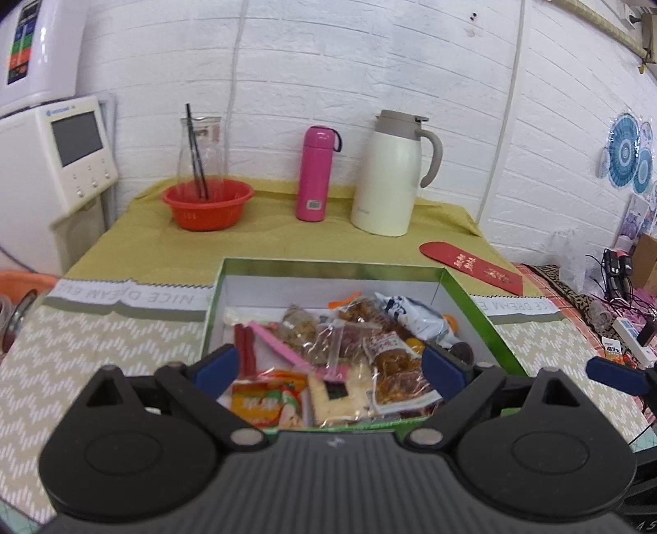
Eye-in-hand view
Prompt: Where along the depth axis is the white jug at (390,173), counting from the camera (inches)?
Response: ~22.3 inches.

Prompt: What's the range from the camera to the green box at (329,267) (inches)?
Response: ~13.7 inches.

Prompt: How much distance separates the camera from the red envelope at (472,267) (inches)?
Response: ~21.9 inches.

Prompt: How much is the distance from the white jug at (390,173) to the pink flask at (316,175) (inches)?
Response: ~5.7 inches.

Prompt: Seen from the camera, which is farther off, the pink flask at (316,175) or the pink-edged packet at (283,349)?
Response: The pink flask.

Prompt: Say which is nearer to the lens: the white-and-blue bag at (415,316) or point (261,140).
Response: The white-and-blue bag at (415,316).

Prompt: Distance to point (269,330) exceeds distance to point (521,399) by how much (inches)?
Response: ~8.1 inches.

